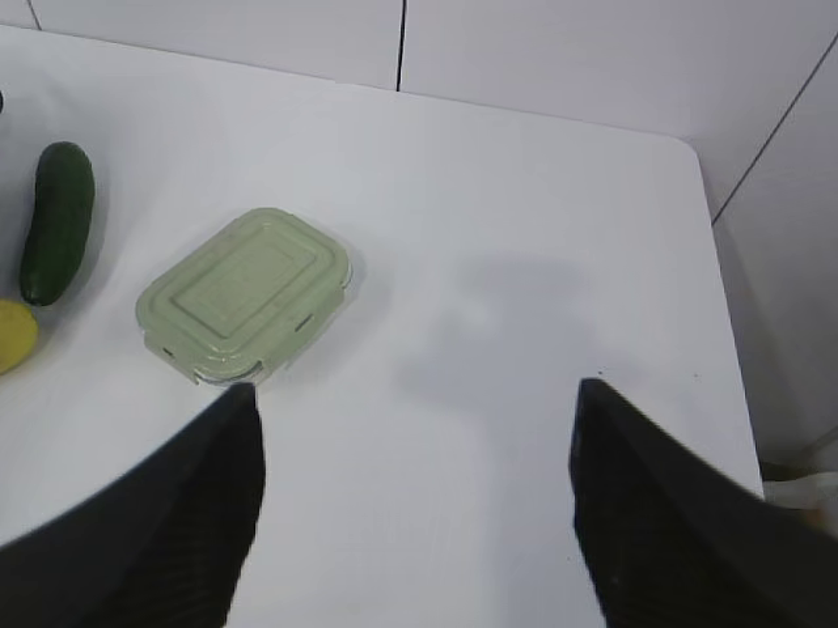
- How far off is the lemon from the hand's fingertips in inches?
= 16.9
